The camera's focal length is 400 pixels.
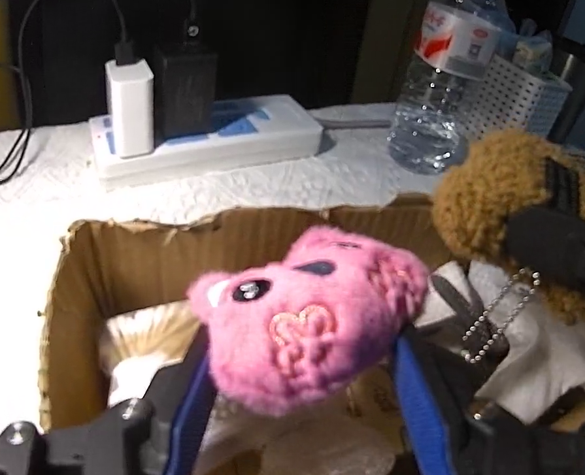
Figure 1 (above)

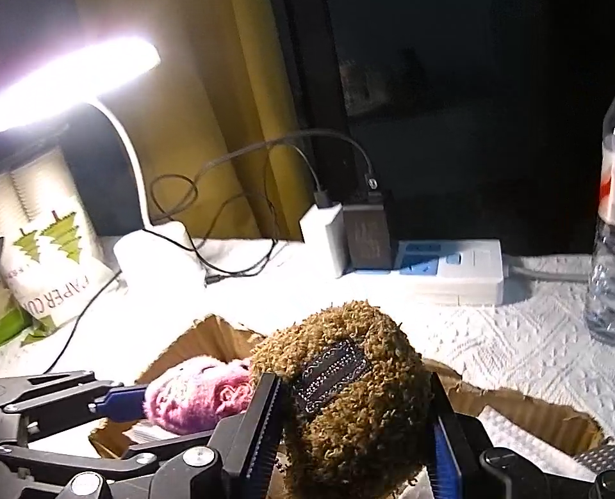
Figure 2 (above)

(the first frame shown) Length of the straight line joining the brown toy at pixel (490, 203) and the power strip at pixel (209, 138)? About 229 millimetres.
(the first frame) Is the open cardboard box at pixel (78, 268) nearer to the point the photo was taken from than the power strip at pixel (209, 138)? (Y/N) Y
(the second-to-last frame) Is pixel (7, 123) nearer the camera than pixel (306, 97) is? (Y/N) Y
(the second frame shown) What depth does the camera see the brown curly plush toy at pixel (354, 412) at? 98 millimetres.
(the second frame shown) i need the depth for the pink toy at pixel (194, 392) The camera is 163 millimetres from the pink toy at pixel (194, 392).
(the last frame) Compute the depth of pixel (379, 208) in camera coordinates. About 323 millimetres.
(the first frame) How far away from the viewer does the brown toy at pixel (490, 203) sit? Maybe 106 millimetres.
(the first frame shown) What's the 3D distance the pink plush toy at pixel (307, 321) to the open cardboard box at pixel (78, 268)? Somewhere around 104 millimetres.
